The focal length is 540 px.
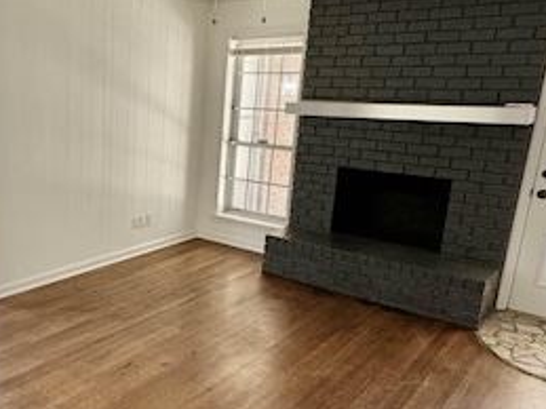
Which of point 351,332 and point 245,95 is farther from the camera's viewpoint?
point 245,95

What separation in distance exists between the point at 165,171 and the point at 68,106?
1437mm

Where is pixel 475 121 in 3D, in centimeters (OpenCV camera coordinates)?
(124, -54, 420)

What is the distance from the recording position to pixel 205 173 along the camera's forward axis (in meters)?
5.75

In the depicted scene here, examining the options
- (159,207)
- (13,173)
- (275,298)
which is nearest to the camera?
(13,173)

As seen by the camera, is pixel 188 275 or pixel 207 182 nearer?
pixel 188 275

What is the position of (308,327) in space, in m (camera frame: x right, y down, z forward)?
(0.18, 0.85, 3.86)

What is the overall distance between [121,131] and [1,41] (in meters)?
1.40

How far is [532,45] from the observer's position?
4.27 meters

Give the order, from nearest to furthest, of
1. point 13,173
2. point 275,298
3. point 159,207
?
point 13,173 < point 275,298 < point 159,207

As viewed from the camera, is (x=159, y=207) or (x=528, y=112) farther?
(x=159, y=207)

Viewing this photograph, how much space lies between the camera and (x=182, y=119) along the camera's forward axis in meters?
5.36

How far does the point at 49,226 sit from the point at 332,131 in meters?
2.51

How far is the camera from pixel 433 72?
14.9 ft

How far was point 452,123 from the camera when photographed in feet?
14.7

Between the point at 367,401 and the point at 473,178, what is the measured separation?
2.10 meters

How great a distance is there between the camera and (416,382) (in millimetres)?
3334

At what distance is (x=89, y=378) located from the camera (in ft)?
9.23

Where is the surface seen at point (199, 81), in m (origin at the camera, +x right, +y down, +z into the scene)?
(-0.80, -1.23, 5.49)

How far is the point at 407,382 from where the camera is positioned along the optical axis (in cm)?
332

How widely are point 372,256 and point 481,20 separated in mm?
1783

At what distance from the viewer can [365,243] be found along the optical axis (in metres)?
4.78

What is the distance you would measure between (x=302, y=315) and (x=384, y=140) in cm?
160
